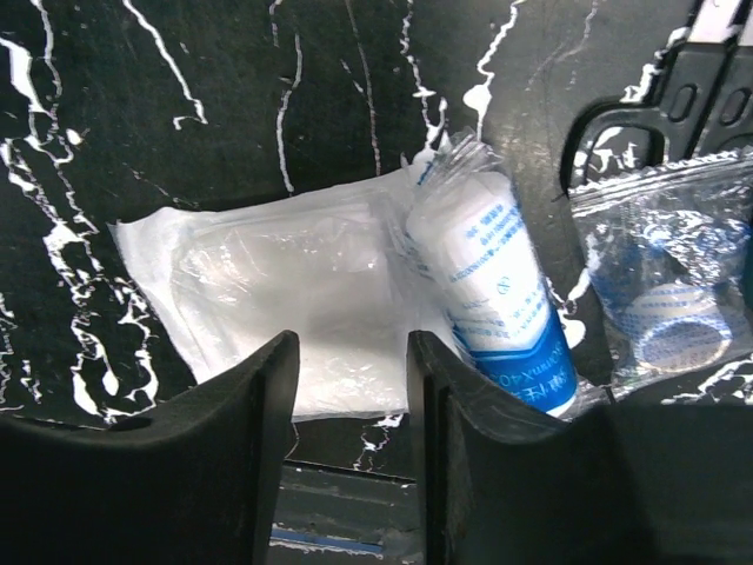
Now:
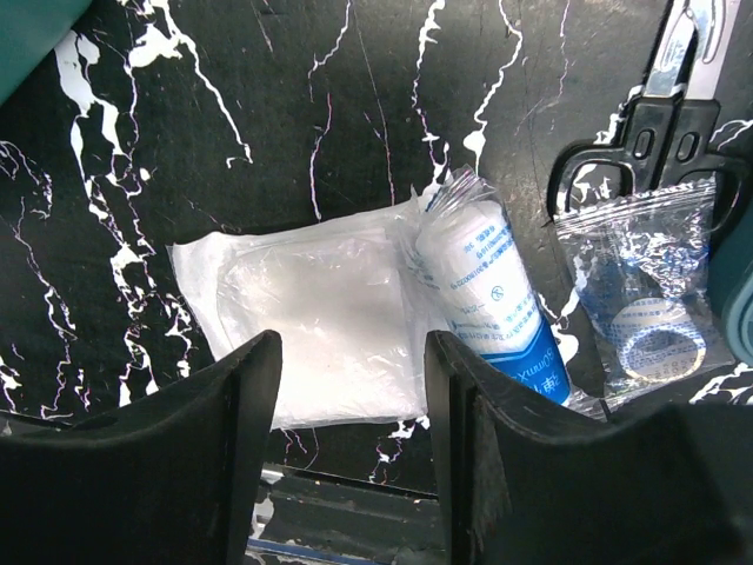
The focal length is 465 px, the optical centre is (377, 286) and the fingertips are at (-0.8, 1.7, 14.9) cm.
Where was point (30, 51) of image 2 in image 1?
out of view
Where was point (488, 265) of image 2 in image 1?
[494, 253]
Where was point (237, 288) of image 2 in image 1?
[195, 276]
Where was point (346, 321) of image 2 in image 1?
[326, 312]
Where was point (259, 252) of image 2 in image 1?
[219, 233]
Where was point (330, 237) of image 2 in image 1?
[303, 214]
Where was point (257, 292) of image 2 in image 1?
[219, 279]
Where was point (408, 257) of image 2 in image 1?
[398, 242]
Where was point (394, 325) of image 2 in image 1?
[381, 317]
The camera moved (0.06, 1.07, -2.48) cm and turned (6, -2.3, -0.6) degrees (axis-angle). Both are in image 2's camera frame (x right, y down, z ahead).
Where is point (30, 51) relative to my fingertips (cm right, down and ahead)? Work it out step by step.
In image 1: out of view, so can't triangulate
Depth ≈ 14.5 cm
Right of the camera ≈ -11.0 cm
Down from the camera ≈ -7.5 cm
Offset = (right, down, depth) - fingertips = (-11.0, -7.5, 14.5) - (-0.8, 1.7, 14.9) = (-10.2, -9.2, -0.4) cm
Between the fingers? no
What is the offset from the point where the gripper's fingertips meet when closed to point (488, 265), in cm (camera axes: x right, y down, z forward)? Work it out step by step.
In image 1: (494, 253)
Lens distortion: small
With the camera's turn undone = (494, 253) rotated by (-6, 2.3, 0.6) degrees = (514, 303)
Parallax in y = 303 - 265 = 38 px
Pixels from centre = 303 - 286 = 17 px
Depth = (focal length * move down - pixels from centre * move ahead) / parallax = (465 * 1.07 - 17 * (-2.48)) / 38 = (497.55 - (-42.16)) / 38 = 539.71 / 38 = 14.2 cm
Right of the camera = (x - centre x) * depth / focal length = (488 - 377) * 14.2 / 465 = 3.4 cm
Down from the camera = (y - centre y) * depth / focal length = (265 - 286) * 14.2 / 465 = -0.6 cm
Offset = (right, down, depth) - fingertips = (3.4, -0.6, 14.2) - (-0.8, 1.7, 14.9) = (4.2, -2.3, -0.7) cm
Between the fingers? no
